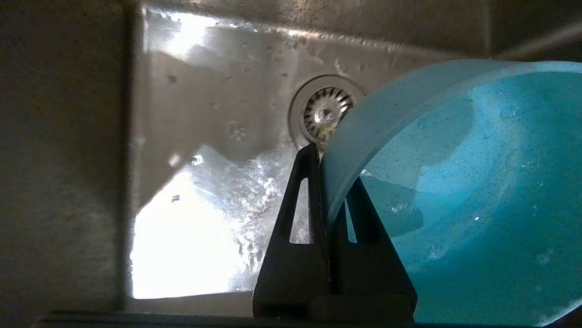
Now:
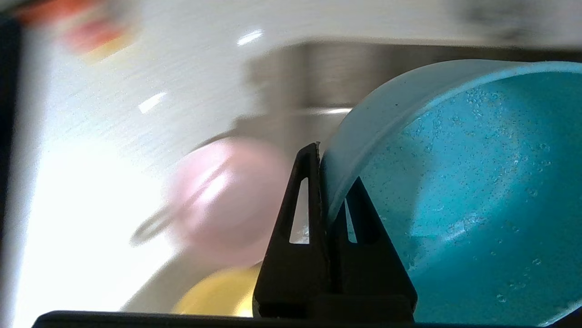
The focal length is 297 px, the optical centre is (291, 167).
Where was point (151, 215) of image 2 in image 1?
out of view
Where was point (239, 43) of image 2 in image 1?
out of view
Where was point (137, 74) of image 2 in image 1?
out of view
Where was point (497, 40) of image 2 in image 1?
out of view
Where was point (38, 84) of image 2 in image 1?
out of view
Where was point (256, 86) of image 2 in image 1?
out of view
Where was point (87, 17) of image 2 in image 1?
out of view
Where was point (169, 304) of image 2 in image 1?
out of view
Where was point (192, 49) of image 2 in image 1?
out of view
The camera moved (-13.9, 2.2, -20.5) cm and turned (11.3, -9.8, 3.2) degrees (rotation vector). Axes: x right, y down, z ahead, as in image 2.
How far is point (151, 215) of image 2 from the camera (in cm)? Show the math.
Same point in image 1: out of view, so can't triangulate
Estimated depth ≈ 31.5 cm
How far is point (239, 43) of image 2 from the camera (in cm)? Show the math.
Same point in image 1: out of view, so can't triangulate
Estimated depth ≈ 35.5 cm
